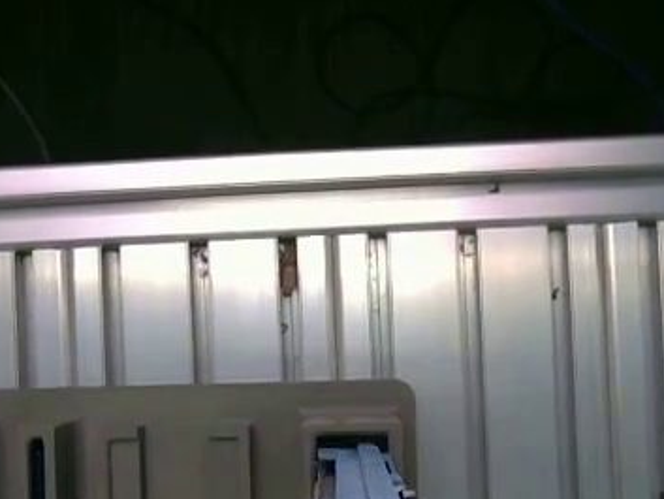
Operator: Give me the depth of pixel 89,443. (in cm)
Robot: 31.6 cm
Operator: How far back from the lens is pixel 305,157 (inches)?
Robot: 13.4 in
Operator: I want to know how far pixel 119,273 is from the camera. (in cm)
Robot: 33.7 cm
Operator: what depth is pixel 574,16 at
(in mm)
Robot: 1216 mm
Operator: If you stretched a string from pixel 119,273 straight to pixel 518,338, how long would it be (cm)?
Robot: 18.1 cm
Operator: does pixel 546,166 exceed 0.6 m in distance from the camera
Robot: nope
